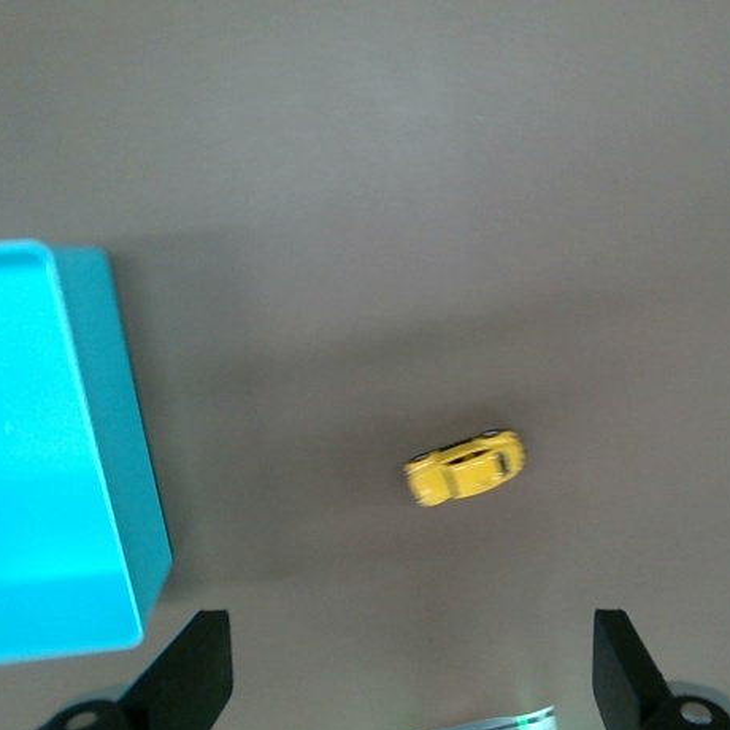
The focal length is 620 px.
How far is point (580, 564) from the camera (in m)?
0.63
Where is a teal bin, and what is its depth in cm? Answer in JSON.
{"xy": [54, 540], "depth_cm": 56.3}
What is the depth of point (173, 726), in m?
0.12
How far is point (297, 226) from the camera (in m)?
0.50
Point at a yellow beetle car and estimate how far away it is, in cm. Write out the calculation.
Pixel: (464, 468)
Endpoints: (410, 488), (522, 448)
Size in pixels = √((522 − 410)² + (488 − 448)²) = 119 px
Physical size ≈ 10.6 cm
Depth = focal length × physical size ÷ size in pixels = 620 × 10.6 ÷ 119 = 55.2 cm
